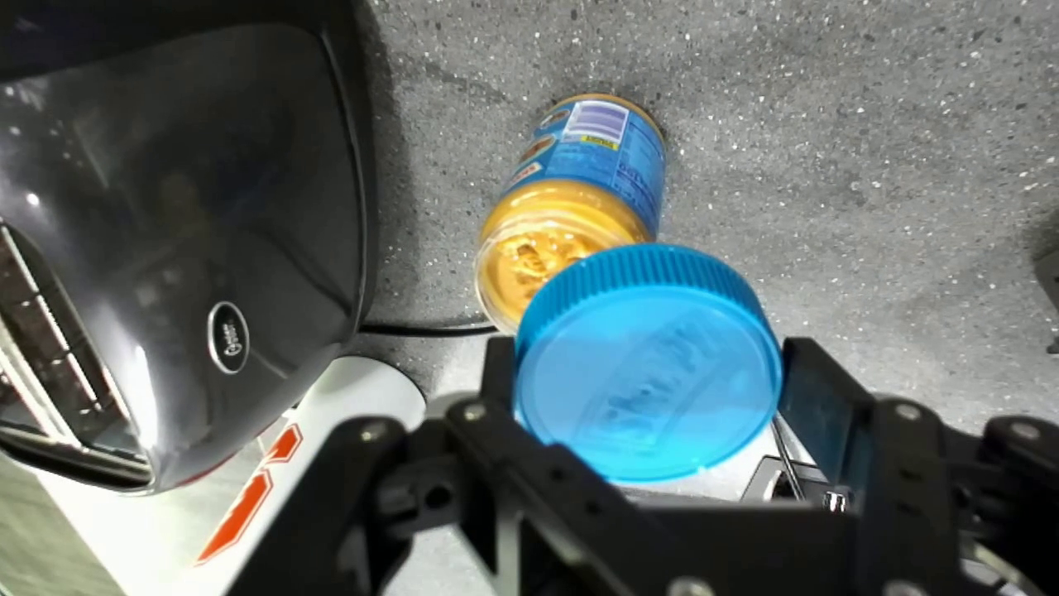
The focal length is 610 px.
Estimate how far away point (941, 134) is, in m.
0.29
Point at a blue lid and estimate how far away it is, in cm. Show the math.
Position in the image: (649, 373)
Endpoints: (648, 243), (648, 483)
Apparent span = 483 - 243 = 240 px
Actual span ≈ 6.8 cm
Depth = focal length * actual span / apparent span = 610 * 6.8 / 240 = 17.3 cm
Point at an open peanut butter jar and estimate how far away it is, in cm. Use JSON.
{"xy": [596, 166], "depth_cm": 24.3}
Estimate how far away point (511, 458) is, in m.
0.10
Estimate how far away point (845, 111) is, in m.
0.29
